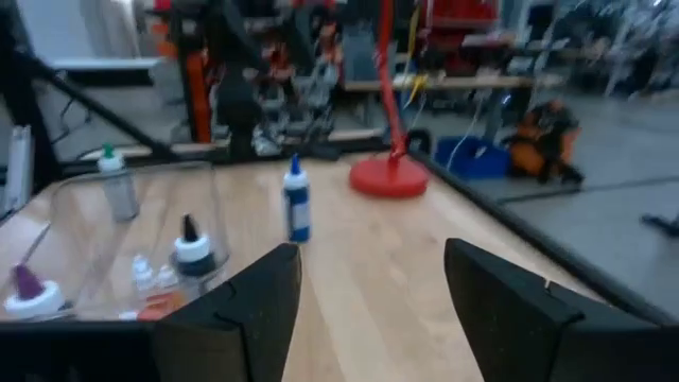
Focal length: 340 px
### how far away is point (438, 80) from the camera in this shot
2.48 meters.

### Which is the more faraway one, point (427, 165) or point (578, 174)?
Point (578, 174).

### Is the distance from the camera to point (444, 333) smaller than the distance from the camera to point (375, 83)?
Yes.

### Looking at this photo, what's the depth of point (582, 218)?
2.19 meters.

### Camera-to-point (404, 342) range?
0.33 meters.

